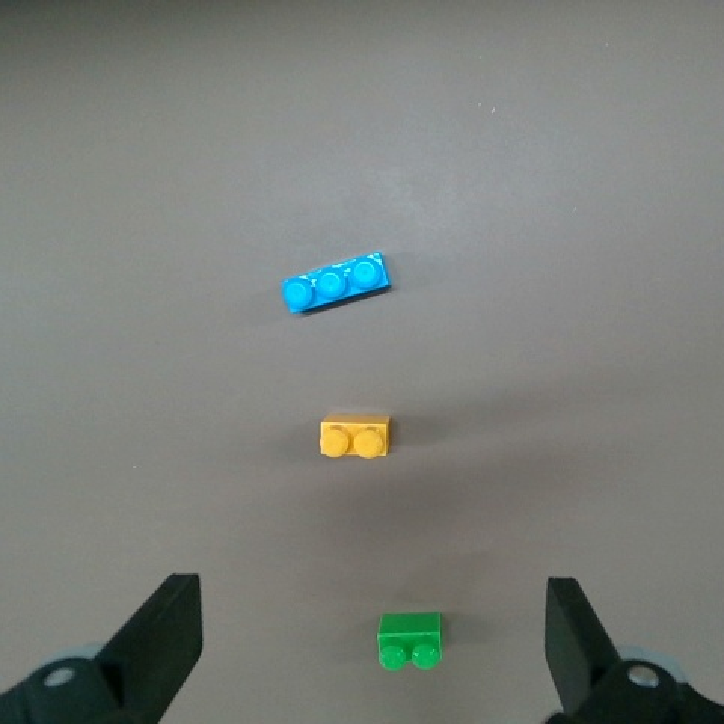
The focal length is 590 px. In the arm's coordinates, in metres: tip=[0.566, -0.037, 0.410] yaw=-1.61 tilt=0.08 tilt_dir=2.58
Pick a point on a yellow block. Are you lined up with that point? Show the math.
Yellow block: at (359, 436)
Going straight down, the gripper lands at: (421, 363)
Offset right in the image ≈ -0.057 m
Offset up in the image ≈ -0.060 m
Image right, in the arm's axes = (cos(yaw), sin(yaw)) = (cos(-1.61), sin(-1.61)) = (-0.039, -0.999)
Image up, in the arm's axes = (-sin(yaw), cos(yaw)) = (0.999, -0.039)
Move = offset right × image right + offset up × image up = -0.057 × (-0.039, -0.999) + (-0.060) × (0.999, -0.039) = (-0.058, 0.059) m
New position = tip + move = (0.566, -0.037) + (-0.058, 0.059) = (0.508, 0.022) m
Distance to move = √((-0.058)² + 0.059²) = 0.083 m
Lined up (within 0.02 m)? 0.083 ≥ 0.02, so no
